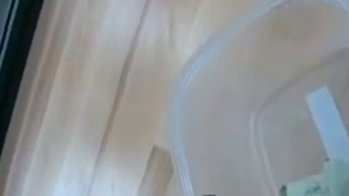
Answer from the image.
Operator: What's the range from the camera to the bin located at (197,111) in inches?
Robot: 9.3 inches
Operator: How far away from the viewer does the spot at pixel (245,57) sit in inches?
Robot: 8.6 inches
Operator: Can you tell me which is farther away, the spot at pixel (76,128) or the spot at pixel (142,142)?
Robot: The spot at pixel (76,128)
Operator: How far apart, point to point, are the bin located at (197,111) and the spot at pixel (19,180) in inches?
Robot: 7.7 inches
